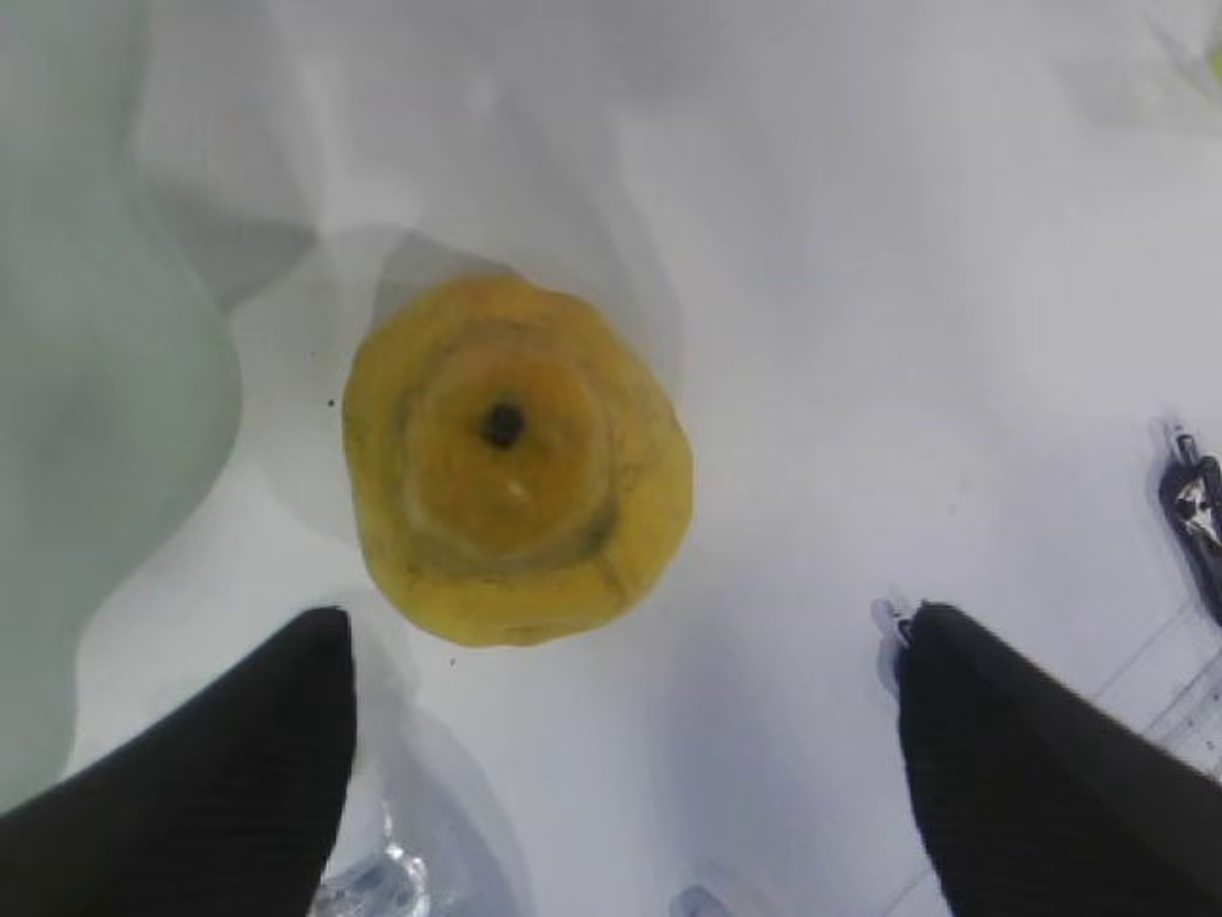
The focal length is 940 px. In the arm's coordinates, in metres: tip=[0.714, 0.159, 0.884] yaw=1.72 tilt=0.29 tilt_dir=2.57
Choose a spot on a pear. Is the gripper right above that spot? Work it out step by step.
Pear: pixel (518, 461)
Spot straight below the gripper: (579, 574)
Error right in the picture: about -0.012 m
Error up in the picture: about 0.024 m
Picture right, in the arm's axes = (cos(yaw), sin(yaw)) = (cos(1.72), sin(1.72)) = (-0.149, 0.989)
Picture up, in the arm's axes = (-sin(yaw), cos(yaw)) = (-0.989, -0.149)
Move = error right * picture right + error up * picture up = -0.012 * (-0.149, 0.989) + 0.024 * (-0.989, -0.149) = (-0.022, -0.015) m
Target = tip + move = (0.714, 0.159) + (-0.022, -0.015) = (0.692, 0.144) m
Distance to move = sqrt((-0.022)^2 + (-0.015)^2) = 0.027 m
Lined up (within 0.02 m)? 0.027 >= 0.02, so no
